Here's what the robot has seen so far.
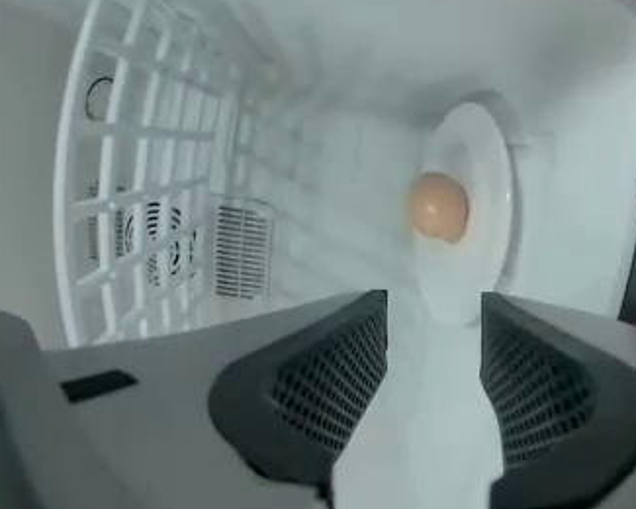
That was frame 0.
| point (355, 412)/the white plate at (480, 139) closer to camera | point (355, 412) |
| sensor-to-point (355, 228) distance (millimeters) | 292 |
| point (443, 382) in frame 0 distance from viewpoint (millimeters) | 225 |
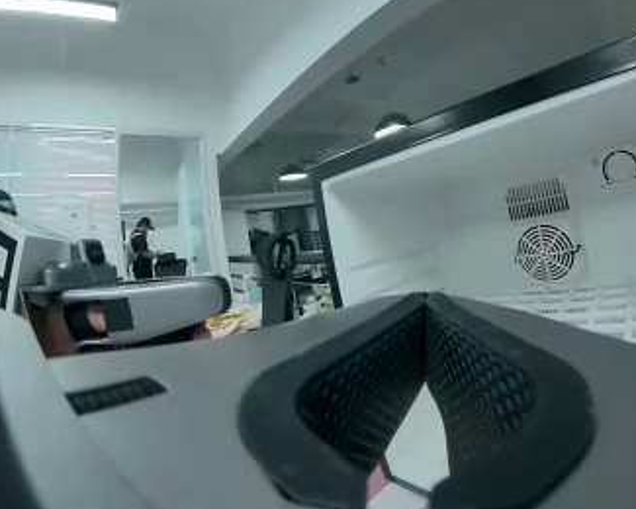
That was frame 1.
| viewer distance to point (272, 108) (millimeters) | 2251 |
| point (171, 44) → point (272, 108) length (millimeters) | 1812 |
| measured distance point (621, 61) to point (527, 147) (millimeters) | 134 |
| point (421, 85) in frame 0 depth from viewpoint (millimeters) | 183 |
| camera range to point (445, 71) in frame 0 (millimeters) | 149 |
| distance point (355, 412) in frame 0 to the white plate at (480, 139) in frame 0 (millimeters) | 157 |
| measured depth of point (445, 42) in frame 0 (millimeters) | 112 |
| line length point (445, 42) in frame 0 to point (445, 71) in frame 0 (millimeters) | 41 |
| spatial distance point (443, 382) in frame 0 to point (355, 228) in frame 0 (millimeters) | 157 |
